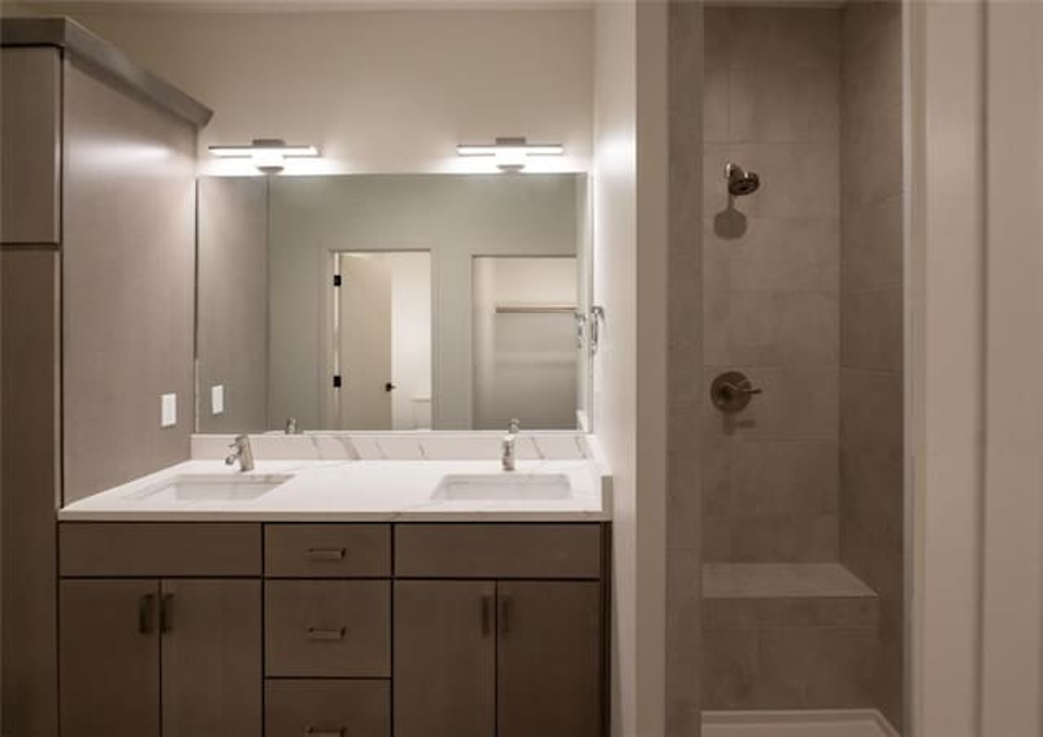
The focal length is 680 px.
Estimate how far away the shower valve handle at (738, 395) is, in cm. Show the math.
Edge pixels: (714, 408), (747, 376)
Real size ≈ 17.9 cm
Apparent size = √((747 - 714)² + (408 - 376)²) = 46 px
Depth = focal length × real size / apparent size = 680 × 17.9 / 46 = 264.6 cm
